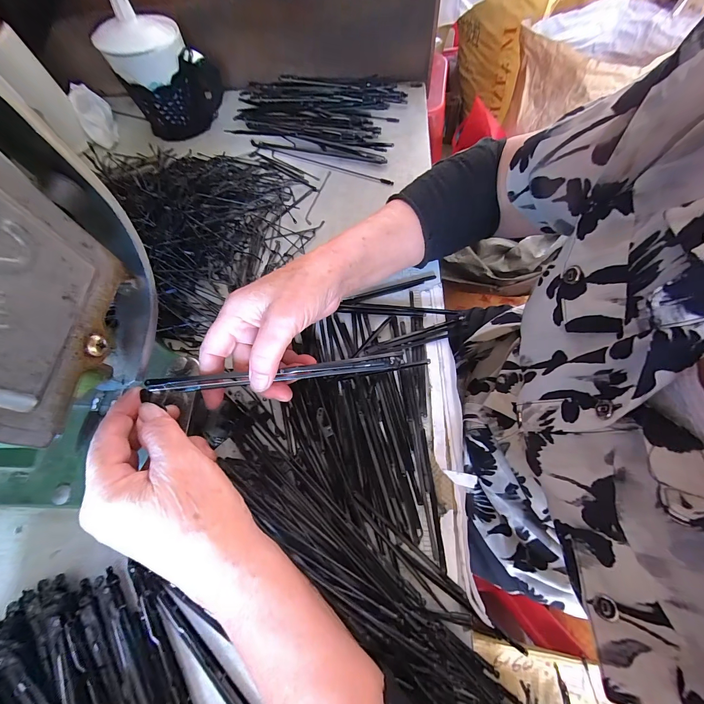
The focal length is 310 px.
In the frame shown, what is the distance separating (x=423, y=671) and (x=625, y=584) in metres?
0.125

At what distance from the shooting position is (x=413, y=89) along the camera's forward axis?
0.444 metres

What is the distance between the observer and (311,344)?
289 millimetres

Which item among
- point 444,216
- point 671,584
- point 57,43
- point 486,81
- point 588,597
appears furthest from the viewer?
point 486,81

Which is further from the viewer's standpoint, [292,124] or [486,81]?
[486,81]

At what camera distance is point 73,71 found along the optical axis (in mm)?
441

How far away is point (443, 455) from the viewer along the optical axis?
0.242m

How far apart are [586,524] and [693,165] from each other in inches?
8.24

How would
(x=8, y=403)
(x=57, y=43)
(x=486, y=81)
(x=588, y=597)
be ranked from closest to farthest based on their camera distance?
1. (x=8, y=403)
2. (x=588, y=597)
3. (x=57, y=43)
4. (x=486, y=81)

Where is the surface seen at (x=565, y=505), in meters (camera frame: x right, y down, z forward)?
(0.140, 0.100, 0.203)

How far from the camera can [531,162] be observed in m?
0.246

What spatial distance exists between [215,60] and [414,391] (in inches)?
21.09

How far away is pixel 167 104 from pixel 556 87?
98.0 centimetres

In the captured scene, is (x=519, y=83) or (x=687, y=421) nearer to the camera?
(x=687, y=421)

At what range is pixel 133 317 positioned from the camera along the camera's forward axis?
20.4 cm

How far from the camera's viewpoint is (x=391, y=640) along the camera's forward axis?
18.7cm

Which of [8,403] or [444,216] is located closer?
[8,403]

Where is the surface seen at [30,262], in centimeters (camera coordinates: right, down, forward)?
(-11.4, -3.2, 11.2)

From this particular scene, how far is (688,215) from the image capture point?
158 mm

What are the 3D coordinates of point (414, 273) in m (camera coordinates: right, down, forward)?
(0.065, -0.082, 0.318)

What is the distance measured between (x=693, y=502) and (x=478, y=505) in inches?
9.24

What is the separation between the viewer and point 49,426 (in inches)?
4.85

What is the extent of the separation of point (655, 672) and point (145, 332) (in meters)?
0.331
